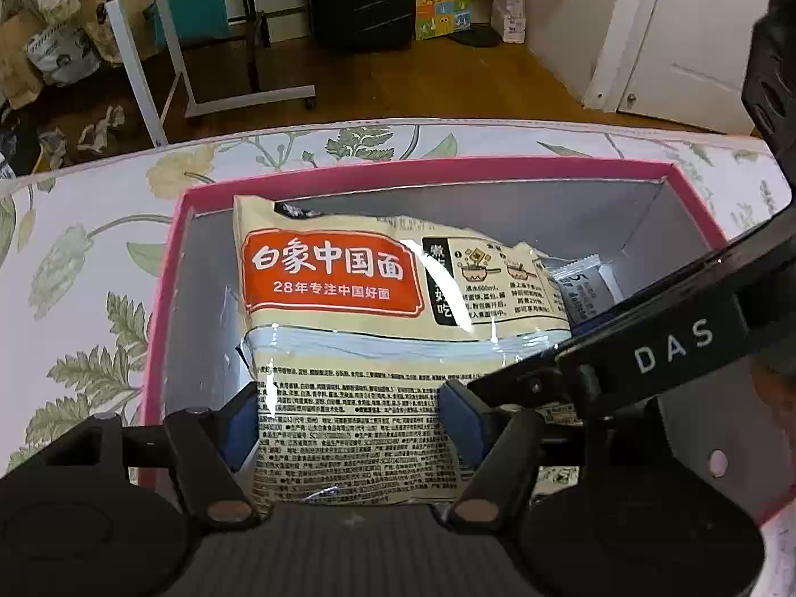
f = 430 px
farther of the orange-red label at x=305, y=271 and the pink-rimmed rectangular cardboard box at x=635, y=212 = pink-rimmed rectangular cardboard box
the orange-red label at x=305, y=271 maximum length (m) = 0.07
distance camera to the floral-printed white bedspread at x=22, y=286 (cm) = 30
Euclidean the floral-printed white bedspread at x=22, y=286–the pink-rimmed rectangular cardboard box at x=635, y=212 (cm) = 49
